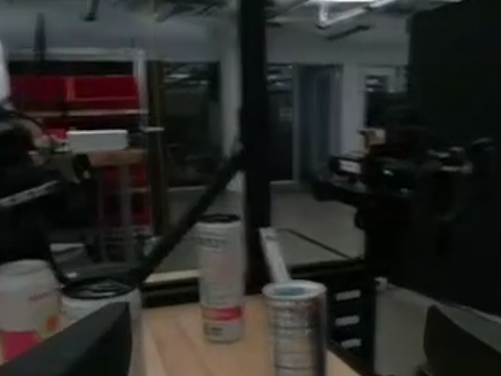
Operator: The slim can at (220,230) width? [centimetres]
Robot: 5.5
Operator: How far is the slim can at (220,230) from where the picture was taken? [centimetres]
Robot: 63.7
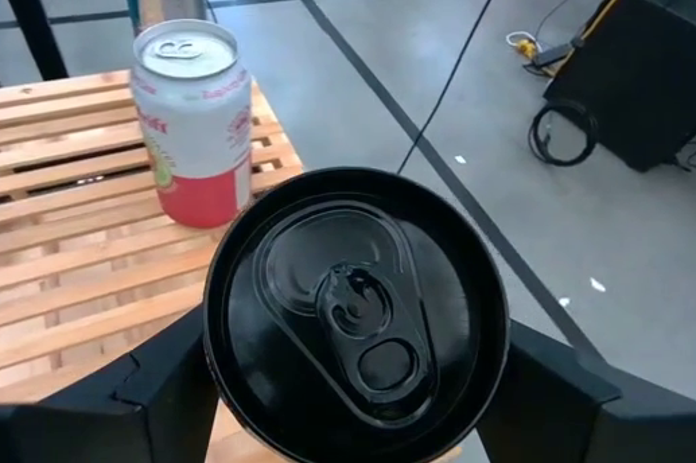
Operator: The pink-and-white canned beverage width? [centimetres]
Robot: 6.1
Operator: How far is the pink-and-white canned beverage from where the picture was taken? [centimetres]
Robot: 21.8
